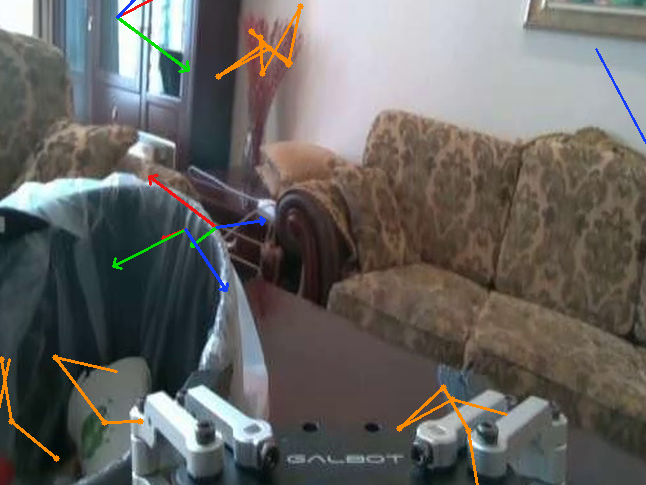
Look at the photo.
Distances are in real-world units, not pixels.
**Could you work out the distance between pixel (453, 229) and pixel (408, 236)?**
0.2 m

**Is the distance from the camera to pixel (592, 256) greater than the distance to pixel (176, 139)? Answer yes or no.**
no

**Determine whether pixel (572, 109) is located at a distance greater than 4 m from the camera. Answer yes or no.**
no

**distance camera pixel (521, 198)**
2.0 m

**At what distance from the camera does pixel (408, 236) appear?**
2.1 m

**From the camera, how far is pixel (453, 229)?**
2.0 m

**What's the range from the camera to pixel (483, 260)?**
2.0 m

